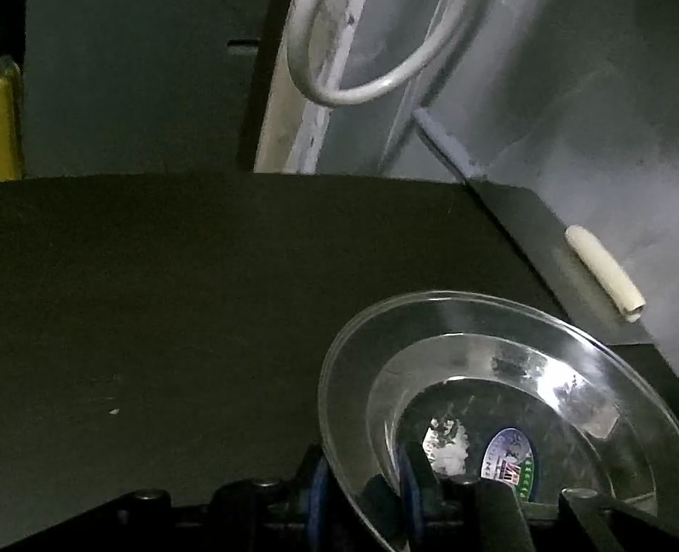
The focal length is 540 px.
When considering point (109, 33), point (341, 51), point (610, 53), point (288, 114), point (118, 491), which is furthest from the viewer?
point (109, 33)

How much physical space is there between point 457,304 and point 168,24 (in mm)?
819

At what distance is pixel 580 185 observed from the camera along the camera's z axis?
0.410m

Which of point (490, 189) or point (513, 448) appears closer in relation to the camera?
point (513, 448)

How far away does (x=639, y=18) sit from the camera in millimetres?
333

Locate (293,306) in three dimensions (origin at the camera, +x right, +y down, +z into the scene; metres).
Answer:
(-0.024, 0.016, 0.278)

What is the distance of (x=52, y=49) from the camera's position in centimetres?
76.3

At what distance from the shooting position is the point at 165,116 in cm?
93.4

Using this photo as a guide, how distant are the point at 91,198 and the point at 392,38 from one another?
40.2 centimetres

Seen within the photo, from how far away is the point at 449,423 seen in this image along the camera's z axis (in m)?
0.195

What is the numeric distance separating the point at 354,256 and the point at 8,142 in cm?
133.6

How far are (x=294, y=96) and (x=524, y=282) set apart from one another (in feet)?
1.311

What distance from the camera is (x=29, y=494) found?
16.7 cm

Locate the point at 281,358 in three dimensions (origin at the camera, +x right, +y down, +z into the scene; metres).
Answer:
(-0.027, 0.039, 0.250)

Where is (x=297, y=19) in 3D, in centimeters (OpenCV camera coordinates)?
(-3.6, -21.4, 41.0)

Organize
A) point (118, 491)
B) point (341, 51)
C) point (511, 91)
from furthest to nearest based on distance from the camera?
point (341, 51) → point (511, 91) → point (118, 491)

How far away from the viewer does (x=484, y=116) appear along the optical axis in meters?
0.511

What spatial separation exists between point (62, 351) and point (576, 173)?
15.50 inches

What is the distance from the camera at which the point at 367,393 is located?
179mm

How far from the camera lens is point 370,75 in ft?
1.959

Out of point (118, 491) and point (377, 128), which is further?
point (377, 128)

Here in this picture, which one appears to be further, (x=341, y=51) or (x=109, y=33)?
(x=109, y=33)

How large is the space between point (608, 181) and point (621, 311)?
0.106 metres
